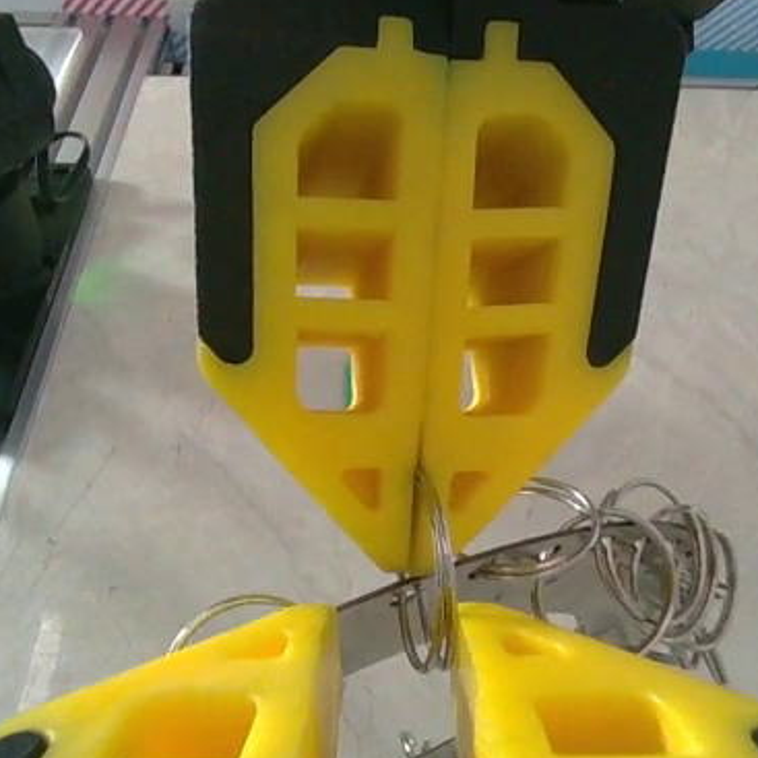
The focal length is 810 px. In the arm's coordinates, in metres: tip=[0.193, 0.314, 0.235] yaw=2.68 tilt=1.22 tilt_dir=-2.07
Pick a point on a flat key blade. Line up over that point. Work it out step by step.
Flat key blade: pixel (376, 624)
Spot straight below the gripper: below the picture
Gap right in the picture ≈ -0.001 m
Gap up in the picture ≈ 0.007 m
Picture right, in the arm's axes = (cos(yaw), sin(yaw)) = (cos(2.68), sin(2.68)) = (-0.895, 0.445)
Picture up, in the arm's axes = (-sin(yaw), cos(yaw)) = (-0.445, -0.895)
Move = gap right * picture right + gap up * picture up = -0.001 * (-0.895, 0.445) + 0.007 * (-0.445, -0.895) = (-0.002, -0.007) m
Target = tip + move = (0.193, 0.314) + (-0.002, -0.007) = (0.191, 0.307) m
Distance to move = sqrt((-0.002)^2 + (-0.007)^2) = 0.007 m
Lined up before the move (within 0.02 m)? 0.007 < 0.02, so yes
